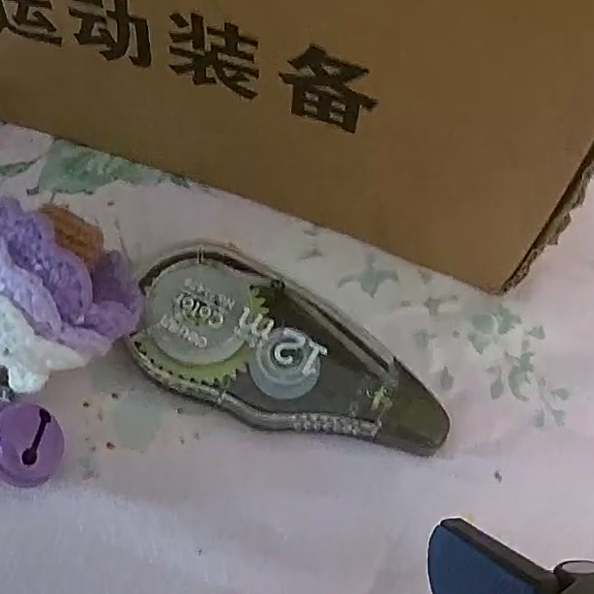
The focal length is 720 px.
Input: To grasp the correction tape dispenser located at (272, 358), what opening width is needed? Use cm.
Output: 3.7 centimeters
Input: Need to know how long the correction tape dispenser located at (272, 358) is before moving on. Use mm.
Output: 84 millimeters
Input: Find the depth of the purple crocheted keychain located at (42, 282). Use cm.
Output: 15.5 centimeters
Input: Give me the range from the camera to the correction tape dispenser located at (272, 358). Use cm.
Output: 17.3 centimeters
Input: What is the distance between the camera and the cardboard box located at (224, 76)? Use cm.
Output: 16.2 centimeters
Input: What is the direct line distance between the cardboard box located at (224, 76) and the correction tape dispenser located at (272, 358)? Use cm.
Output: 6.9 centimeters
